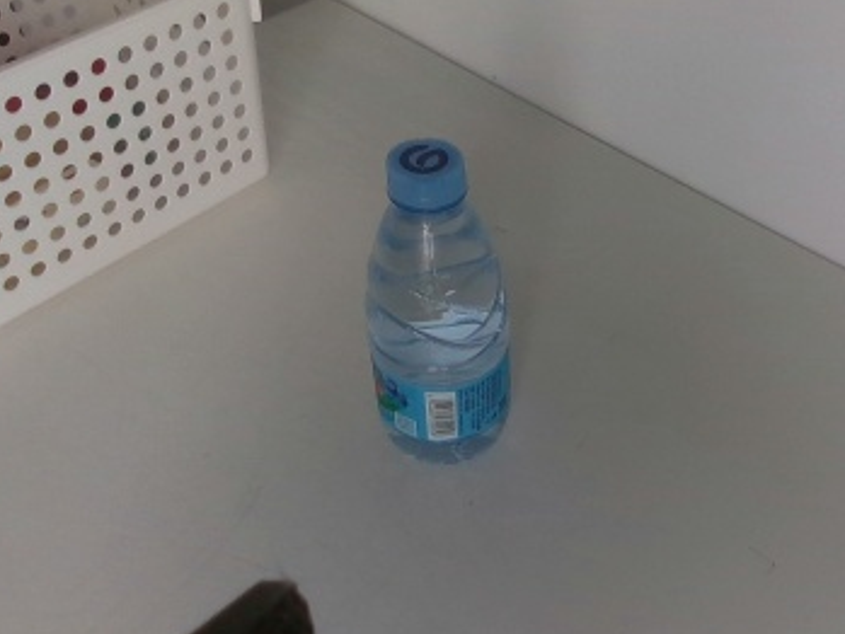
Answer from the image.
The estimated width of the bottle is 6 cm.
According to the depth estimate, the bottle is 46 cm from the camera.
